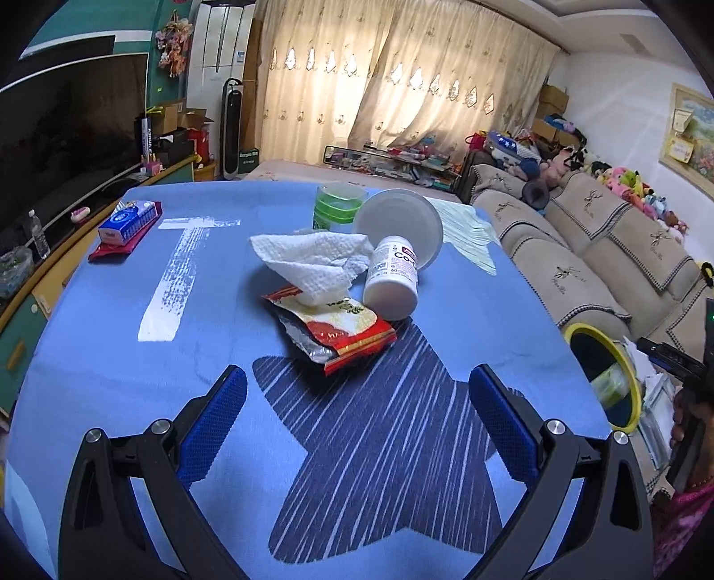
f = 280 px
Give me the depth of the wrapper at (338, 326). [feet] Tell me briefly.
It's roughly 0.6 feet from the lens.
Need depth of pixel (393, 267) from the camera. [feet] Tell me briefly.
Depth: 0.8 feet.
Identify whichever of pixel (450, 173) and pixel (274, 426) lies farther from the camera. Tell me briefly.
Probably pixel (450, 173).
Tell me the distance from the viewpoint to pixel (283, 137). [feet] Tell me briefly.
Roughly 7.9 feet from the viewpoint.
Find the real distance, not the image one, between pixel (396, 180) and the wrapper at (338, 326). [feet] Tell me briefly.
Roughly 7.8 feet in a straight line.
